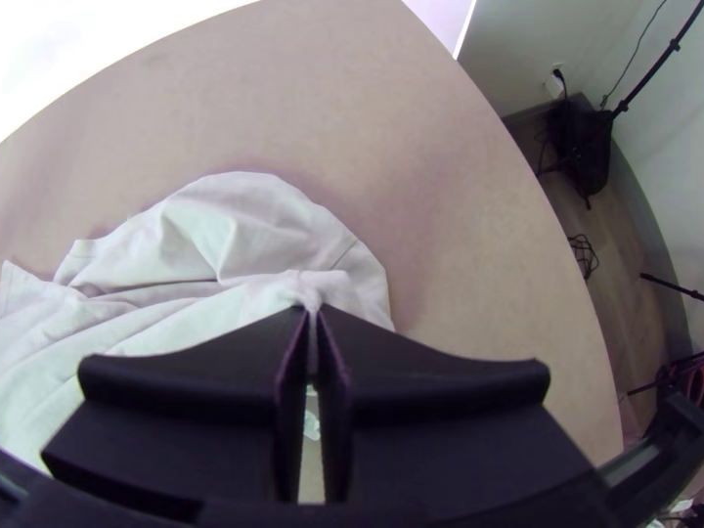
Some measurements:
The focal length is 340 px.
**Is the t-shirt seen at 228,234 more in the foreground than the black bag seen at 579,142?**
yes

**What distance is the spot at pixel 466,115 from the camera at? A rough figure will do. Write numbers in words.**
twenty-eight centimetres

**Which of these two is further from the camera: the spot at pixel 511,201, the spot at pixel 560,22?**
the spot at pixel 560,22

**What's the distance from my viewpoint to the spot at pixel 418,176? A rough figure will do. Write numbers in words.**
twenty-seven centimetres

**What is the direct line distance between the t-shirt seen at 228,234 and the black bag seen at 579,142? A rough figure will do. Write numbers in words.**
one hundred forty-five centimetres

